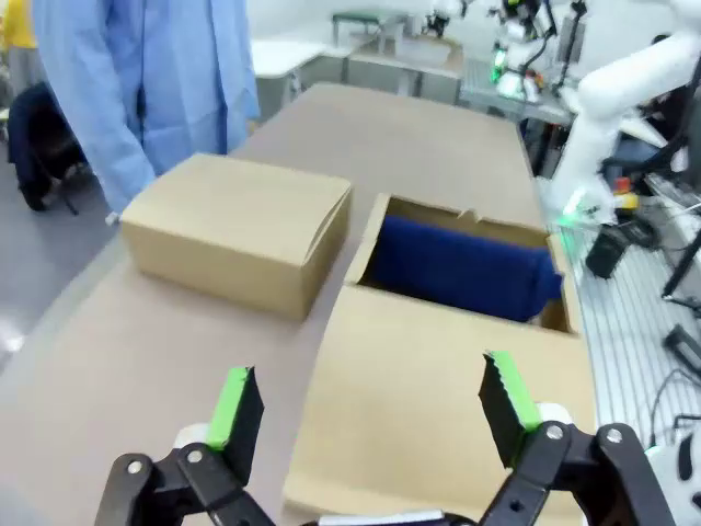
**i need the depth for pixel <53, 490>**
0.255 m.

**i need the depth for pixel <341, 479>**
0.275 m.

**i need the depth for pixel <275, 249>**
0.391 m.

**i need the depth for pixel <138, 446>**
0.309 m.

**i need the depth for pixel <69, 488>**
0.262 m.

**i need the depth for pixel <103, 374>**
0.360 m.

